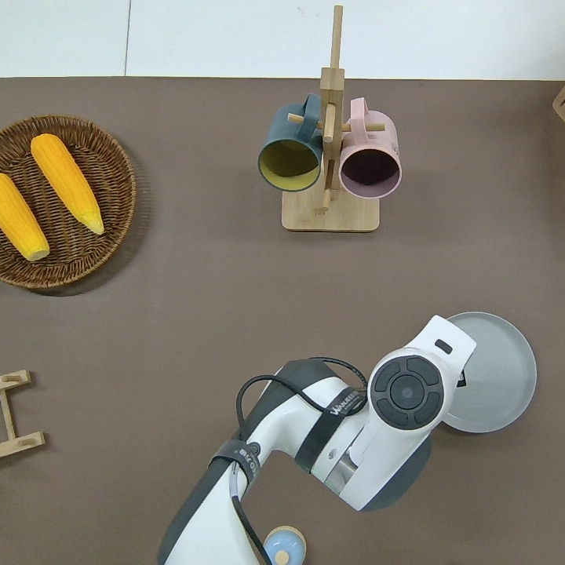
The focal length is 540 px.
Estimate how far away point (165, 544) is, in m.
0.44
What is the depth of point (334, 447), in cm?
54.5
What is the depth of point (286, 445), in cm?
56.7
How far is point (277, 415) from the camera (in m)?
0.55
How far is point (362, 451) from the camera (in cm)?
53.1
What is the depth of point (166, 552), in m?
0.44
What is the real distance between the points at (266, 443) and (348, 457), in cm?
8.2
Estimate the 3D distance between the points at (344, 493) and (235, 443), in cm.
12.7
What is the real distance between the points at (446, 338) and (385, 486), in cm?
20.0
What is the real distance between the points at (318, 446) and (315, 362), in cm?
9.0
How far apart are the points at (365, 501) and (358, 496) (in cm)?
0.8
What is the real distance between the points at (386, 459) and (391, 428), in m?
0.04
